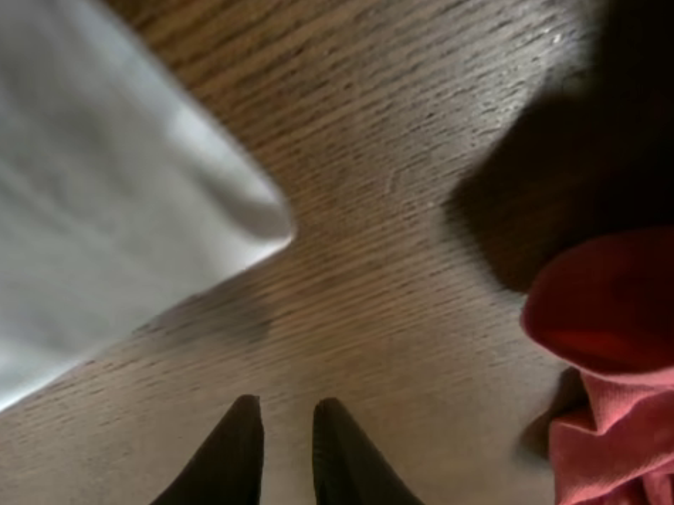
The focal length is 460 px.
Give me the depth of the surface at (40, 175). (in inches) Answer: 2.7
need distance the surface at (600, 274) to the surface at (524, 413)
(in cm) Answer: 7.1
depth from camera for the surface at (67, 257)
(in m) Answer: 0.080
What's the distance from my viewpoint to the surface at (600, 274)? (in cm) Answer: 9.1
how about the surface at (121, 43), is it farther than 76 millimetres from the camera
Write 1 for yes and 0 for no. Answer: 0
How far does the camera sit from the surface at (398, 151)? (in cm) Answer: 7.6
